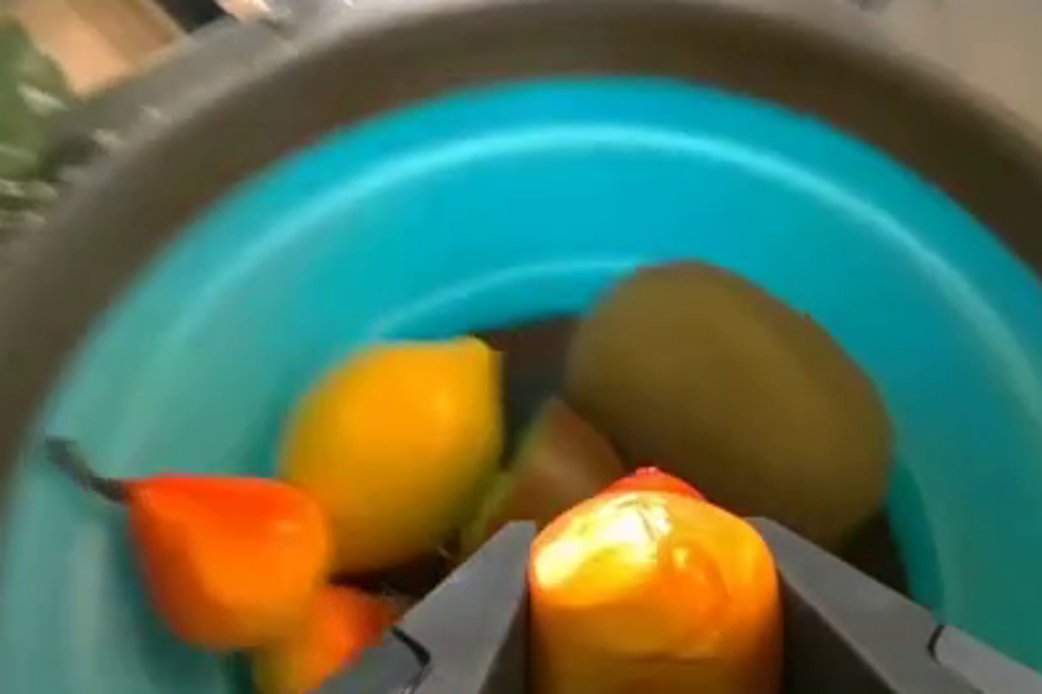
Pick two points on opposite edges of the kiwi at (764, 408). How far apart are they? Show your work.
Actual span ~ 6.6 cm
Edges: (586, 319), (888, 470)
Apparent span = sqrt((888 - 586)**2 + (470 - 319)**2) = 338 px
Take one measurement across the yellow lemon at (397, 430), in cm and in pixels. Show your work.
Actual span ~ 4.0 cm
Edges: (354, 358), (455, 525)
Apparent span = sqrt((455 - 354)**2 + (525 - 358)**2) = 195 px
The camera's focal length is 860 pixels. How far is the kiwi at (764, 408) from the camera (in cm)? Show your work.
Depth = focal length * actual span / apparent span = 860 * 6.6 / 338 = 16.8 cm
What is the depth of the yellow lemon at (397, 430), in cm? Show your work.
Depth = focal length * actual span / apparent span = 860 * 4.0 / 195 = 17.6 cm
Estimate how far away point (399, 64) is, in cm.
16.5
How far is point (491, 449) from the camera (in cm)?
17.5
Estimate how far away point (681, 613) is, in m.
0.08
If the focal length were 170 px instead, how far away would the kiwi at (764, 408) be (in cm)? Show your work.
Depth = focal length * actual span / apparent span = 170 * 6.6 / 338 = 3.3 cm
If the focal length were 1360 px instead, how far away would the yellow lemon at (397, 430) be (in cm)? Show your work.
Depth = focal length * actual span / apparent span = 1360 * 4.0 / 195 = 27.9 cm
